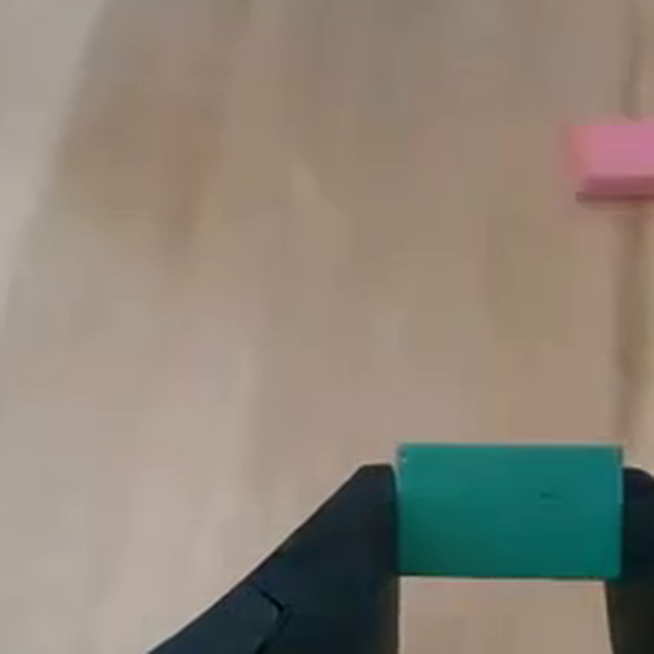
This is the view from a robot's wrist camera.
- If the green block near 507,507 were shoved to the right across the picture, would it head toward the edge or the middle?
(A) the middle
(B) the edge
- B
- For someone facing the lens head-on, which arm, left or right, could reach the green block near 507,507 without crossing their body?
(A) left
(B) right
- A
